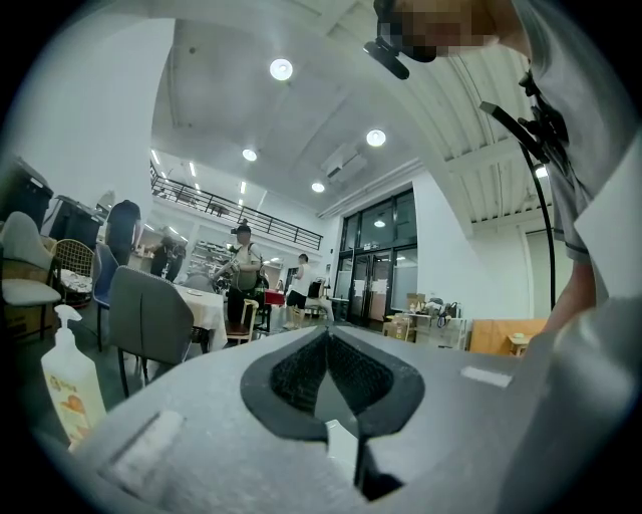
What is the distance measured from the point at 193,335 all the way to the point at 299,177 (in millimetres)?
6686

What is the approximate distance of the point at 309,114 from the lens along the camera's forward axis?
3679 mm

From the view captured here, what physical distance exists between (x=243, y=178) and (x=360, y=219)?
17.113 feet

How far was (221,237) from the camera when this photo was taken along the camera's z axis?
4.939 meters

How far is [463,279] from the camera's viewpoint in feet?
7.795

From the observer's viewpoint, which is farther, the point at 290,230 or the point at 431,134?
the point at 290,230

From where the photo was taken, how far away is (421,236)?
3394 mm

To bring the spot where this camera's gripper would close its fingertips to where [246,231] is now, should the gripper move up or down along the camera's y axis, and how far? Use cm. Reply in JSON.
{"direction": "up", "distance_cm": 32.6}

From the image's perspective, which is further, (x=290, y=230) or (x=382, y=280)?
(x=290, y=230)

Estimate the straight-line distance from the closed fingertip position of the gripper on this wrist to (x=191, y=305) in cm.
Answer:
120.8

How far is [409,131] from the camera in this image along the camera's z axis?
1.027 m

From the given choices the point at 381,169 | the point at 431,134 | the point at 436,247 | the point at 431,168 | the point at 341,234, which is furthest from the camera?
the point at 341,234

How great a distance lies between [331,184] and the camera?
6.393m

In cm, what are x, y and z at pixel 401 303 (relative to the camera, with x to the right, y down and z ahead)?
(210.8, 137.9, 372.0)

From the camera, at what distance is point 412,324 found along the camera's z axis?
2.709 m

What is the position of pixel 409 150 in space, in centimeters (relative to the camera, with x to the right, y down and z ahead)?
(287.3, -343.0, 409.4)

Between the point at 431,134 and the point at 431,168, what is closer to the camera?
the point at 431,134

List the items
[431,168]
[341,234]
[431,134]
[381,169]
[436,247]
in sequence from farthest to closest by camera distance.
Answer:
[341,234] > [381,169] > [436,247] > [431,168] > [431,134]

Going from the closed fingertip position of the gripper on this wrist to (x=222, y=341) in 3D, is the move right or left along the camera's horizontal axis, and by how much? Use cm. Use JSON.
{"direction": "left", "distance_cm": 74.4}

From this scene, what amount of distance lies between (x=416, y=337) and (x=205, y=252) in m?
6.682

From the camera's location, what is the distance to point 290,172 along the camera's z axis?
237.59 inches

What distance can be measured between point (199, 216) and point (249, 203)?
3052 mm

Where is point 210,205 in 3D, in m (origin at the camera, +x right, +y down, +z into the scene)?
(-4.386, -1.835, 4.930)

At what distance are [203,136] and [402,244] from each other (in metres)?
8.168

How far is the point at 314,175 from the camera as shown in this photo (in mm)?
6069

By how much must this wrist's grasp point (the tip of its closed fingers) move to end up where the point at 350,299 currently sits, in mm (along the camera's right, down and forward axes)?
(954, 1625, 5117)

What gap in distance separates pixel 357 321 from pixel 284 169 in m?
6.609
